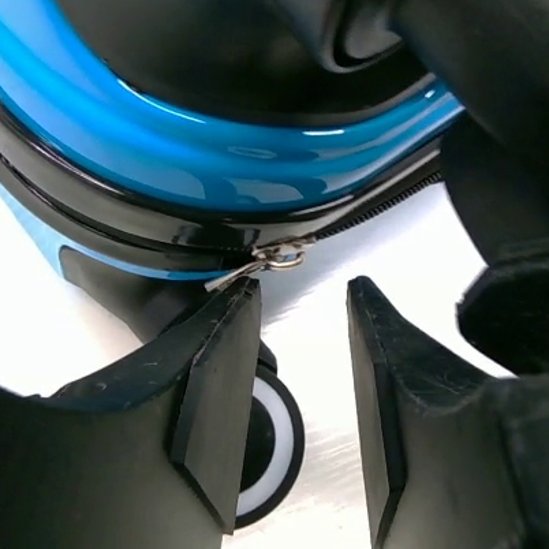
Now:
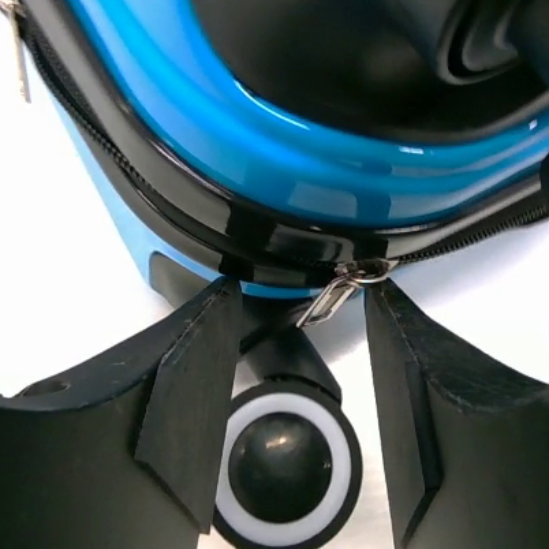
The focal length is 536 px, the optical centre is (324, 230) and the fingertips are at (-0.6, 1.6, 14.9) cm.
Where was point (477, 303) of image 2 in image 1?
[393, 255]
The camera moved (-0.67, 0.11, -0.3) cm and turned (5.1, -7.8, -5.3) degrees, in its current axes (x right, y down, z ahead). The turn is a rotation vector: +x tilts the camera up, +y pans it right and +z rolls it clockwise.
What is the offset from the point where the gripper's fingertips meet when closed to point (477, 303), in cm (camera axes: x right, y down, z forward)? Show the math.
Same point in image 1: (393, 255)
Lens distortion: too large to triangulate
Depth: about 28.9 cm
Right of the camera = (x - centre x) * depth / focal length = (477 - 324) * 28.9 / 536 = 8.2 cm
Down from the camera = (y - centre y) * depth / focal length = (303 - 230) * 28.9 / 536 = 3.9 cm
From the fingertips = (right, down, depth) - fingertips = (8.2, 3.9, 28.9) - (-0.6, 1.6, 14.9) = (8.8, 2.3, 14.0) cm
If I closed now, would that point be between the fingertips? no
